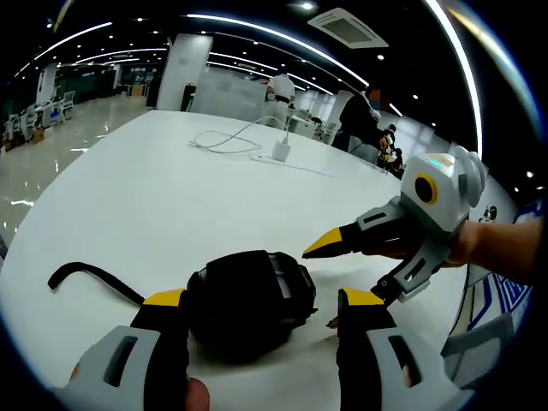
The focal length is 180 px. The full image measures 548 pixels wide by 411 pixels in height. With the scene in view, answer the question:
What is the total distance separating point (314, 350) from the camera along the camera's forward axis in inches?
5.03

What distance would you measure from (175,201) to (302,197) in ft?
0.802

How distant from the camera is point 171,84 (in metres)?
2.971

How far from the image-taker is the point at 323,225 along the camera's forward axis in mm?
305

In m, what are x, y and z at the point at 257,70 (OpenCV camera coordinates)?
(-0.390, -4.641, 4.807)

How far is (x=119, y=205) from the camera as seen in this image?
0.618ft

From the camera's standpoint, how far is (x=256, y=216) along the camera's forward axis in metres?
0.269

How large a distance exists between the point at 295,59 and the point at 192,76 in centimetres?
312.6

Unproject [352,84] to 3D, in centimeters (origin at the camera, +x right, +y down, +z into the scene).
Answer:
(256.9, -381.8, 417.1)

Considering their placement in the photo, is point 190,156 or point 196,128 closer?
point 190,156

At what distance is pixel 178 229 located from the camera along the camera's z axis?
0.199 metres

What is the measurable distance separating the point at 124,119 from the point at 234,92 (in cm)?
306.6

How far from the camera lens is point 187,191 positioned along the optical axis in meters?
0.264

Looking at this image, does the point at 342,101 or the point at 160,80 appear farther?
the point at 342,101

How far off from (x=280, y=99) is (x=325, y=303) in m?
2.757

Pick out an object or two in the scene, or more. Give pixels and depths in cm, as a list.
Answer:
- case [249, 295]: 8.3 cm

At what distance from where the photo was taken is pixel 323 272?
0.707 feet

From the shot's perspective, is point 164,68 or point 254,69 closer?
point 164,68
